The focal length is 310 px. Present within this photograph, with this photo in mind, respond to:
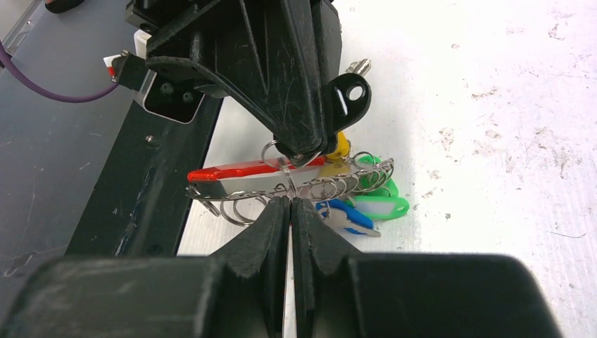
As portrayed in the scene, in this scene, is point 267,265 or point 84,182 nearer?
point 267,265

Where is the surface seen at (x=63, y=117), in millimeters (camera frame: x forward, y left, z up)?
(430, 333, 73)

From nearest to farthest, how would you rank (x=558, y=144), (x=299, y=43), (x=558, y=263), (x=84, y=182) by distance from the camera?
(x=299, y=43) < (x=558, y=263) < (x=558, y=144) < (x=84, y=182)

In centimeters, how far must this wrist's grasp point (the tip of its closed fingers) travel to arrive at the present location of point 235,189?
4.7

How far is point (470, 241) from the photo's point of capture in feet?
0.676

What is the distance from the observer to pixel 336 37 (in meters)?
0.156

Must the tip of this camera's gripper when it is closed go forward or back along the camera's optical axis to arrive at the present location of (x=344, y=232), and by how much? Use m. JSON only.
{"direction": "forward", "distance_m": 0.086}

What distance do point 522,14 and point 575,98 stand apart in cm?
10.1

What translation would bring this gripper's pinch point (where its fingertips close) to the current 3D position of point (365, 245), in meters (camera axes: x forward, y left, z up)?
(0.077, -0.054, -0.039)

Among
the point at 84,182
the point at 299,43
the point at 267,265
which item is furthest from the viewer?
the point at 84,182

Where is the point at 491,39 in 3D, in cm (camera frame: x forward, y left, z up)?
(27.3, -17.6, 11.7)

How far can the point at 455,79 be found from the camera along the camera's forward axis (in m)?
0.266

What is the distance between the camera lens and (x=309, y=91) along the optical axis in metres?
0.122

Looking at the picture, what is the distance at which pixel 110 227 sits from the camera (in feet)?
1.010

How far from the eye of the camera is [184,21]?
154mm

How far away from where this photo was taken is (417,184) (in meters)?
0.235

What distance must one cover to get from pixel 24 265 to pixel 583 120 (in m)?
0.525

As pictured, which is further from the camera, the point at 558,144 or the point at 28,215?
the point at 28,215

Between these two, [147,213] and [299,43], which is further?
[147,213]

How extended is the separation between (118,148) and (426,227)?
0.341 meters

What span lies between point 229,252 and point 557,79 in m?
0.290

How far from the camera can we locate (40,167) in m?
0.393

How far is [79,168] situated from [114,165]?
57mm

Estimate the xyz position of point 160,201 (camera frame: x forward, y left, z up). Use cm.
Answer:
(30.4, 13.5, -3.3)

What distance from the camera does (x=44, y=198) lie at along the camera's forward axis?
36.0 cm

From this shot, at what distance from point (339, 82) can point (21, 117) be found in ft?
1.847

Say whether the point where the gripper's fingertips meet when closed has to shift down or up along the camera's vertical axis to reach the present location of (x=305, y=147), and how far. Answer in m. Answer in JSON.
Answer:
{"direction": "up", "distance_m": 0.026}
